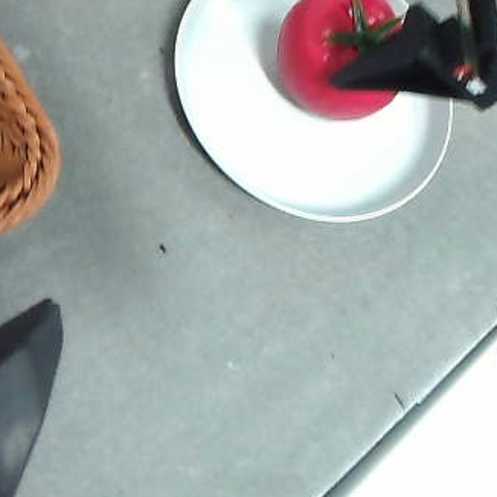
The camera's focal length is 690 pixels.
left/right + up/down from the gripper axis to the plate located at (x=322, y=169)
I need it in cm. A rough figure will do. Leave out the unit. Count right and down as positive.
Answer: [2, 9]
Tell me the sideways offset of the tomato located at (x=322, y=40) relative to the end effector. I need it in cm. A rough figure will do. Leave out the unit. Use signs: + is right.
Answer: 2
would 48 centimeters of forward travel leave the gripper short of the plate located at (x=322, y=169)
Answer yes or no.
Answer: No.
